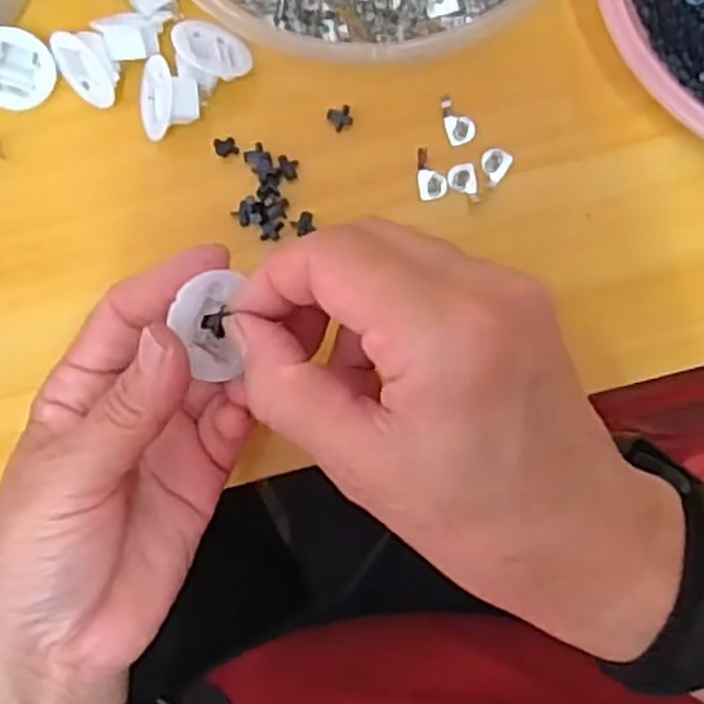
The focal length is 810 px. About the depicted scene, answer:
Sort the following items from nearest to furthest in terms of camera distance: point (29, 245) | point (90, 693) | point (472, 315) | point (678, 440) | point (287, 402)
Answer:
point (472, 315) < point (287, 402) < point (90, 693) < point (29, 245) < point (678, 440)

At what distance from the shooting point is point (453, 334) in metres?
0.183

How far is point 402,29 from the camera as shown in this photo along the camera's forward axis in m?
0.324

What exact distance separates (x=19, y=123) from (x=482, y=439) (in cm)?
25.2

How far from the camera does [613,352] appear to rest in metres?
0.332

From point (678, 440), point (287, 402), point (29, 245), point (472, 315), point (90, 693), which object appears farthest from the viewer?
point (678, 440)

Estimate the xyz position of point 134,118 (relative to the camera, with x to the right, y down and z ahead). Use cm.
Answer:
(-9.1, -9.8, 33.3)

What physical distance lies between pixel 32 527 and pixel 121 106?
0.602ft

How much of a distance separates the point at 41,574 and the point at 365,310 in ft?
0.402

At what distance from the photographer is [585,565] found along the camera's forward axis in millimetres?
205

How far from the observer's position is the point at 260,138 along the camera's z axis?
330mm

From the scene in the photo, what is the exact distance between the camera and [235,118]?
330 mm

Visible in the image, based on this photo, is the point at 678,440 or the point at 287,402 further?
the point at 678,440

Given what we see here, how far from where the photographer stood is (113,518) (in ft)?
0.791

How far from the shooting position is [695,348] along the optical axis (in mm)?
327

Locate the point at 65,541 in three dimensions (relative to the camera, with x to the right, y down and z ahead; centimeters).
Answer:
(-8.2, 5.3, 23.3)

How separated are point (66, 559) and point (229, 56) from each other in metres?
0.203

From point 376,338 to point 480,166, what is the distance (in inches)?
6.52

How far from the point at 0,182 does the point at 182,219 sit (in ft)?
0.256

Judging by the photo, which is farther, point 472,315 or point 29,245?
point 29,245

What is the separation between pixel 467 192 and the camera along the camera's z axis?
1.087 ft

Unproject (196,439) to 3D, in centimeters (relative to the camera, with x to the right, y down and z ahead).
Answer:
(-5.3, 2.9, 27.5)

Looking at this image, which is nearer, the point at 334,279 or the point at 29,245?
the point at 334,279
